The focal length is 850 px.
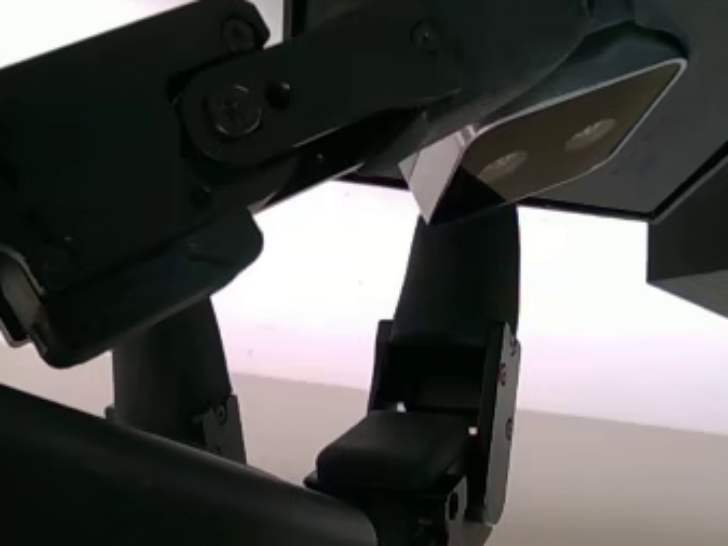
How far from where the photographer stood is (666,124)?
0.519 ft

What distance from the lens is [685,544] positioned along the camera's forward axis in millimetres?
722

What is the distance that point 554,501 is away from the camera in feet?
2.394

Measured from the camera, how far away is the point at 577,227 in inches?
12.18

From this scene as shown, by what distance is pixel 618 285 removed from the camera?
1.215ft

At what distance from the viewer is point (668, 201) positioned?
19.1cm

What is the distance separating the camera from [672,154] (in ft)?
0.558

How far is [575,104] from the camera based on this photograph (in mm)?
127

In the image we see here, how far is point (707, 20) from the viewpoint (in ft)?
0.433
